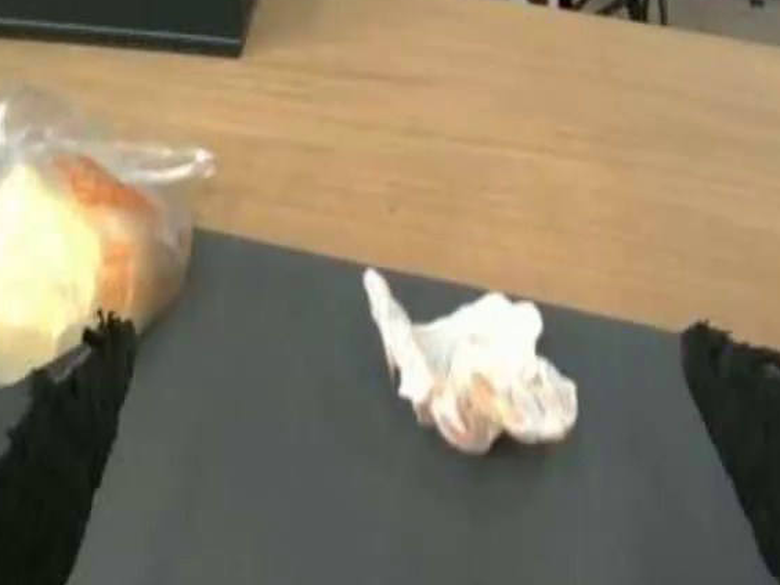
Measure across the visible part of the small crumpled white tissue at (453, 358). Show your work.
True size ≈ 6.5 cm
Edge pixels: (396, 378), (543, 327)
Size in pixels = sqrt((543 - 396)^2 + (378 - 327)^2) = 156 px
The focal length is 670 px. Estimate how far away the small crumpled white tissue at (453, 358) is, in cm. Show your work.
Distance from the camera = focal length * true size / size in pixels = 670 * 6.5 / 156 = 27.9 cm
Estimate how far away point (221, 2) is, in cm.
42.0
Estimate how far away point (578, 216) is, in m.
0.361
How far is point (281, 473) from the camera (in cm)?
25.5
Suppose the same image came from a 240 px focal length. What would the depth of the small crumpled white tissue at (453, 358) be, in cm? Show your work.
Distance from the camera = focal length * true size / size in pixels = 240 * 6.5 / 156 = 10.0 cm
